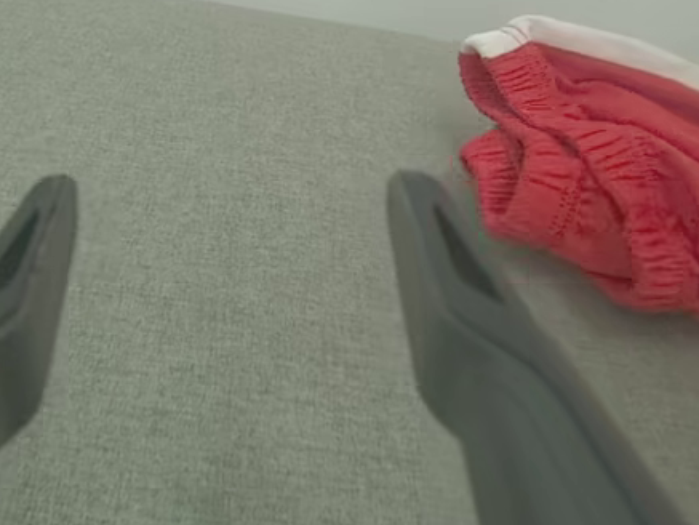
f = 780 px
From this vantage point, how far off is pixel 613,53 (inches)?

It's 12in away.

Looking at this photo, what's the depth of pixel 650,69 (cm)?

Maybe 30cm.

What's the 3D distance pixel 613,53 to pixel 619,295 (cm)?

roughly 10cm

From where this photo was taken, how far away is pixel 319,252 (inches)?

10in.

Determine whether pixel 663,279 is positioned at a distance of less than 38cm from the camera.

Yes

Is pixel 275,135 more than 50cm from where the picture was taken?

No

